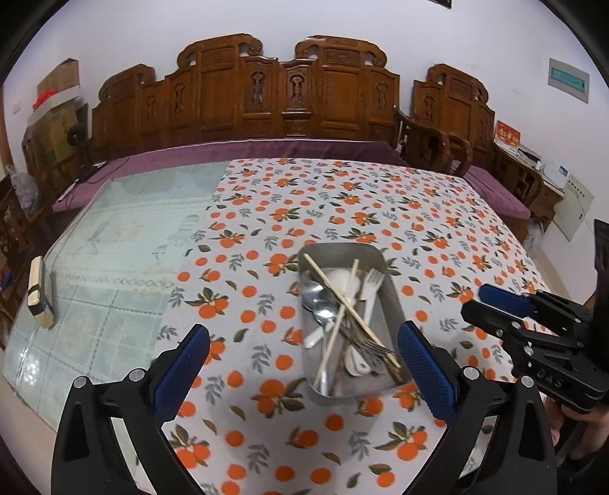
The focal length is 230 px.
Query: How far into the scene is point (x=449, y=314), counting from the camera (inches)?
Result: 12.4 in
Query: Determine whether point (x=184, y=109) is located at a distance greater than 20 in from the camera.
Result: yep
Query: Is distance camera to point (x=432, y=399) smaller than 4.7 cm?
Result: nope
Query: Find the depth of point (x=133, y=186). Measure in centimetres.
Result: 58.2 cm
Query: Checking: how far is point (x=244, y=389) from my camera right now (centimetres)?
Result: 23.6 cm
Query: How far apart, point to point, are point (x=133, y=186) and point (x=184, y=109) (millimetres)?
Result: 825 mm
